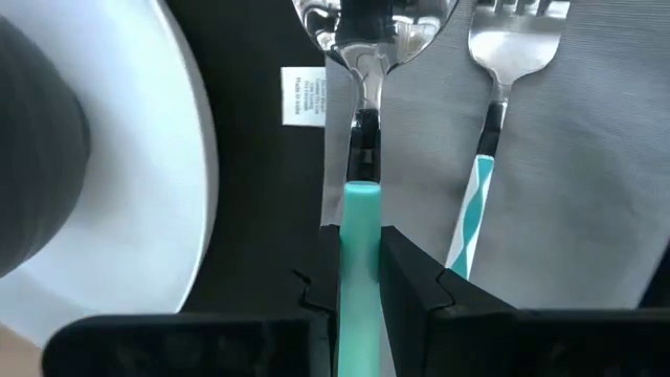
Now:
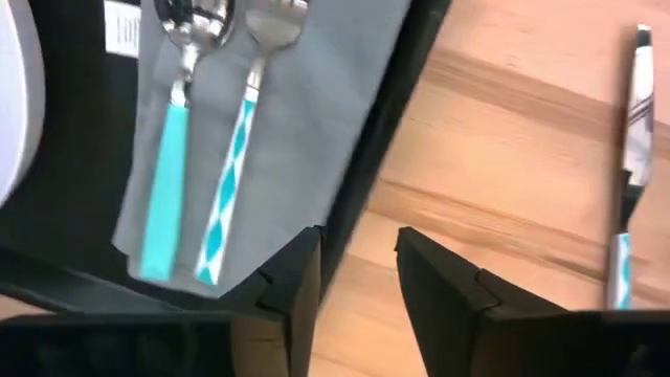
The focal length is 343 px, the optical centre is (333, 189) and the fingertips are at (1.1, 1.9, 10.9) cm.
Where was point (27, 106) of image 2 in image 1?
[206, 195]
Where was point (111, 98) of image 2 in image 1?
[290, 178]
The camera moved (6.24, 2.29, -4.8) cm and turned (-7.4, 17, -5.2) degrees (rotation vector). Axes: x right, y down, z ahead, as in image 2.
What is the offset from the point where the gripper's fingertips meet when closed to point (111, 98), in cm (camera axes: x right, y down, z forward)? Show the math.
In image 1: (290, 178)
Lens distortion: small
With the camera's turn undone = (290, 178) rotated by (7.4, -17, 5.2) degrees = (181, 121)
Parallax in x = 181 − 111 = 70 px
Pixels from centre = 181 − 333 = -152 px
Depth = (focal length × move right − pixels from centre × move ahead) ÷ parallax = (343 × 6.24 − (-152) × (-4.8)) ÷ 70 = (2140.32 − 729.6) ÷ 70 = 1410.72 ÷ 70 = 20.2 cm
Right of the camera ≈ -13.3 cm
Down from the camera ≈ -5.4 cm
Offset = (right, down, depth) − fingertips = (-13.3, -5.4, 20.2) − (1.1, 1.9, 10.9) = (-14.4, -7.3, 9.3) cm
Is that point where the fingertips would close? no
